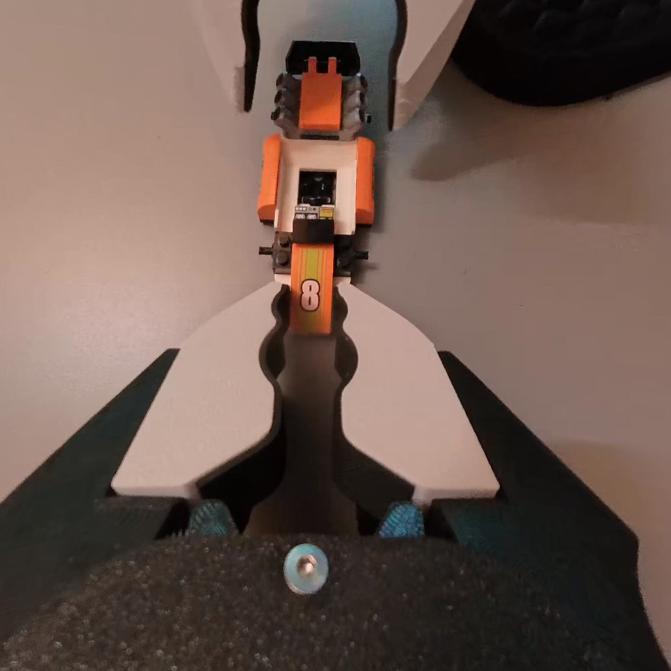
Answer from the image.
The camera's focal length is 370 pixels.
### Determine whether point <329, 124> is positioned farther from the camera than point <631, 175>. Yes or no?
no

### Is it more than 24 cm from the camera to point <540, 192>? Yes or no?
no

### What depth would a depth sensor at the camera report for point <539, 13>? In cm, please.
16.1

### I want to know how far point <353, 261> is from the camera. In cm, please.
14.6

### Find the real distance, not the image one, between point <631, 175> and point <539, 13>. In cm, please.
8.2

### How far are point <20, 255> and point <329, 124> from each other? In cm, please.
14.3

